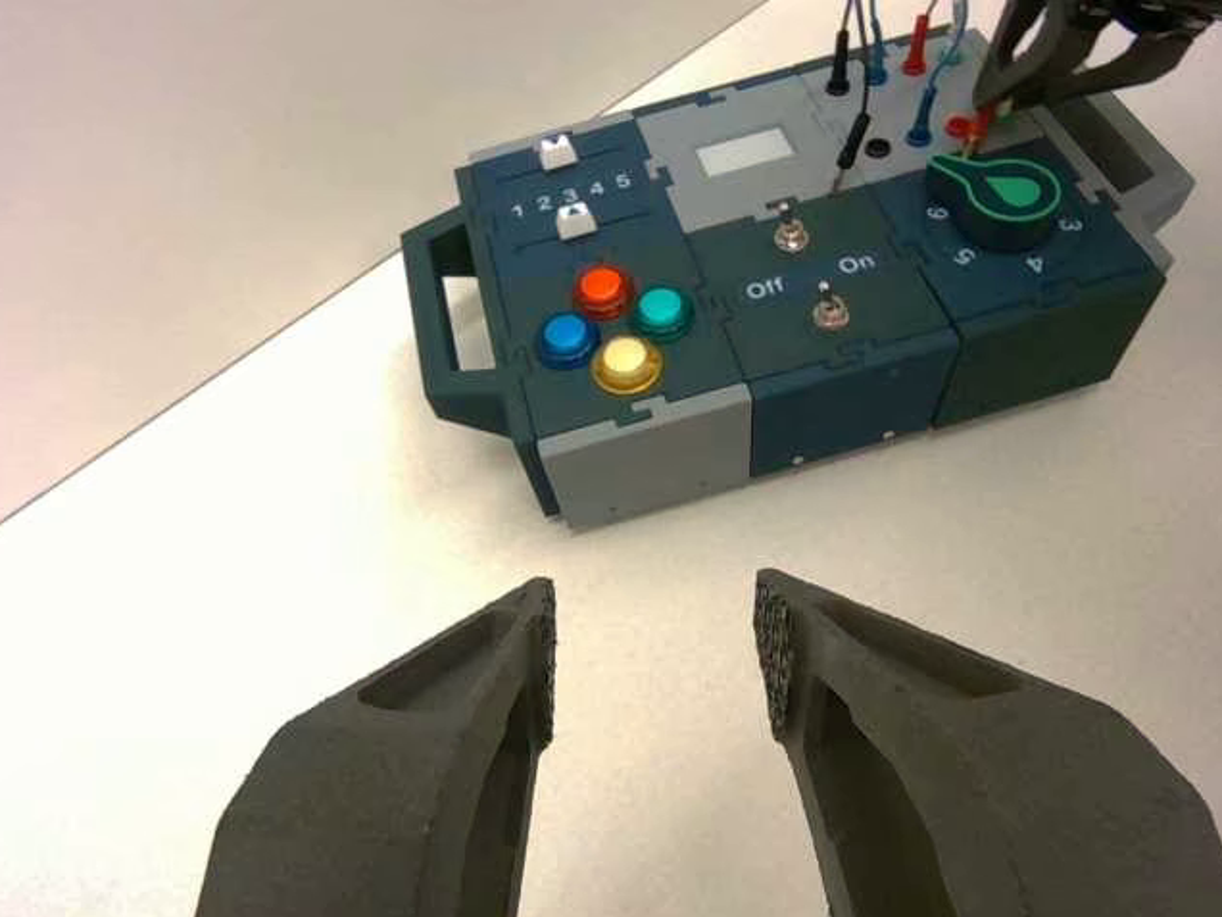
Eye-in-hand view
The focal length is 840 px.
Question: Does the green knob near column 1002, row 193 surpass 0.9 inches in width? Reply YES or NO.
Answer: YES

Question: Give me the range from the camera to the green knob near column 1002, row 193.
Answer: Around 38.8 centimetres

